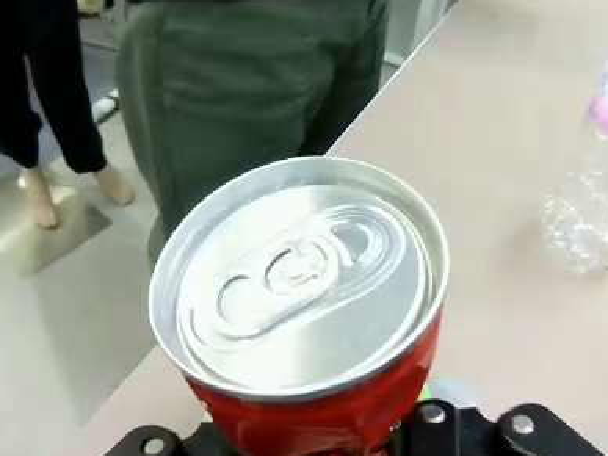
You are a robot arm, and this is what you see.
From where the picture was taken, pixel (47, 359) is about 1.137 metres away.
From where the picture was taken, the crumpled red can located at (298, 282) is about 0.094 metres away.
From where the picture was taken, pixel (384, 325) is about 0.087 metres away.
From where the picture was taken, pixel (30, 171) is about 1.303 metres away.
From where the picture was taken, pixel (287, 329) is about 0.089 metres away.
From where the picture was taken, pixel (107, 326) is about 1.218 metres away.
